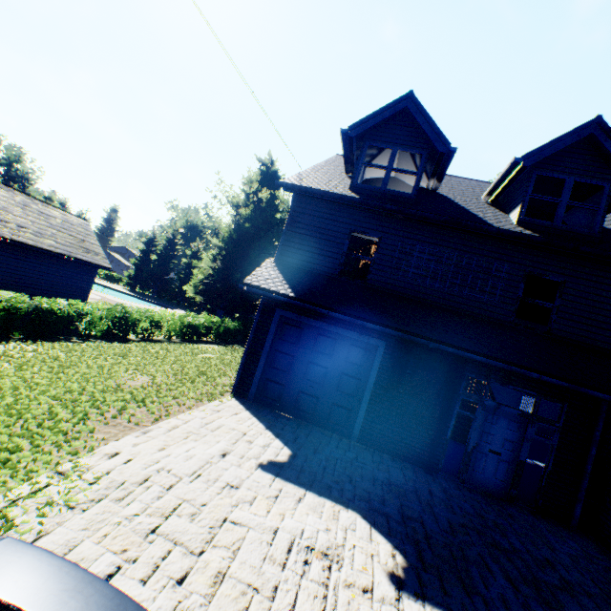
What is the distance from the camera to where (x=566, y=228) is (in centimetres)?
857

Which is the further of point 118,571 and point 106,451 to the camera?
point 106,451

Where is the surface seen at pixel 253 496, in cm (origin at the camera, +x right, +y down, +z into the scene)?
(-81, 299, 477)

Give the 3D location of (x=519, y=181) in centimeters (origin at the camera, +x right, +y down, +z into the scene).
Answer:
(668, -385, 952)

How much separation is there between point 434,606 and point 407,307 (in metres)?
6.13

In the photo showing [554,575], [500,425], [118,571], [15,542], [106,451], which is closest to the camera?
[15,542]

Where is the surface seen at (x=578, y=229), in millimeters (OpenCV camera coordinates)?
(7591, -2114, 8508)

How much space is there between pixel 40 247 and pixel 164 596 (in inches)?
643

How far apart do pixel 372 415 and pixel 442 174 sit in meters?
7.97

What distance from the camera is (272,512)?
179 inches

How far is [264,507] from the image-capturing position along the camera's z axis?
4.60 m

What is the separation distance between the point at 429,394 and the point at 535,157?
722cm

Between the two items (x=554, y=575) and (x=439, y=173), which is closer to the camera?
(x=554, y=575)

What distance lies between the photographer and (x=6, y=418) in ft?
17.6

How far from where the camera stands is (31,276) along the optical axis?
46.5ft

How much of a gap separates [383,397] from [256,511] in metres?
5.25

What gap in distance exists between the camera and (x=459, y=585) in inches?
167

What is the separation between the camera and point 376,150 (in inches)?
426

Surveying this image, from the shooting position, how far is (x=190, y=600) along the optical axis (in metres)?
3.03

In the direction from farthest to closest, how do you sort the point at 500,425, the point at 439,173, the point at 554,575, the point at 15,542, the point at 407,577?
1. the point at 439,173
2. the point at 500,425
3. the point at 554,575
4. the point at 407,577
5. the point at 15,542

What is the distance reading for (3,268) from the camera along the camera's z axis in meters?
13.1

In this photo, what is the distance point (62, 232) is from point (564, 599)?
71.4 feet

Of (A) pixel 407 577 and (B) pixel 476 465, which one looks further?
(B) pixel 476 465
